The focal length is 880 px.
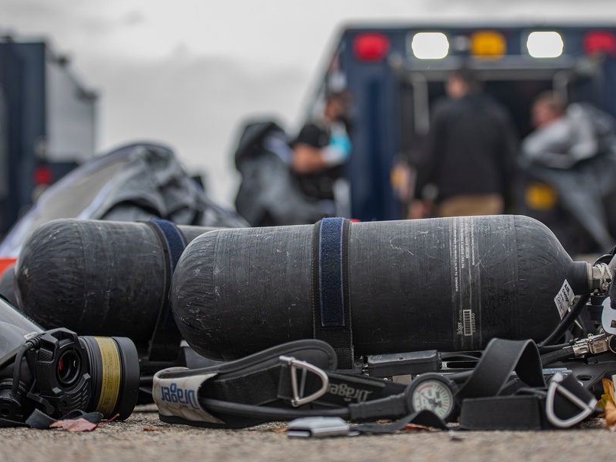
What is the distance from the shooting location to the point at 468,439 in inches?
85.4

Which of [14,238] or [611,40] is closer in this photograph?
[14,238]

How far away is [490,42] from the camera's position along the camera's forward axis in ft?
24.4

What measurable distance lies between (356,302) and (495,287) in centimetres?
39

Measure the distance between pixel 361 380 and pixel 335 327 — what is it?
17cm

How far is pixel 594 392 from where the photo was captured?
108 inches

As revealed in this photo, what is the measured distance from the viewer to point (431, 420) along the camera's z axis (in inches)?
93.0

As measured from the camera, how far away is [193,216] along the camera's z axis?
426cm

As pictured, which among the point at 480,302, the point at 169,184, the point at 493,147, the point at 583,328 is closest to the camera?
the point at 480,302

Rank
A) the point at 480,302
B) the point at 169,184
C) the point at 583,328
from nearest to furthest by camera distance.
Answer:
the point at 480,302
the point at 583,328
the point at 169,184

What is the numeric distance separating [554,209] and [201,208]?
3577 mm

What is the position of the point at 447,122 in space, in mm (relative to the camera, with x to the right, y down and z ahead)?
(1040, -815, 6586)

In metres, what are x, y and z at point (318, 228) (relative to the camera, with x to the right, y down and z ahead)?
(0.03, -0.01, 2.64)

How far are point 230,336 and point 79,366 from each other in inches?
19.6

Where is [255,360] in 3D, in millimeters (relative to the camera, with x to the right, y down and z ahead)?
(-151, 371, 2537)

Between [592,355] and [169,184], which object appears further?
[169,184]

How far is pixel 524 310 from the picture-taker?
8.18ft

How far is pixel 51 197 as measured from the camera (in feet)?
15.8

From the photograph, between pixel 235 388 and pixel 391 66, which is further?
pixel 391 66

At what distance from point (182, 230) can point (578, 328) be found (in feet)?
4.77

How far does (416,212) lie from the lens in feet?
22.3

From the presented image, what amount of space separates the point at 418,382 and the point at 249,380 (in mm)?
481

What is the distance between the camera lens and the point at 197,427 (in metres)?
2.73
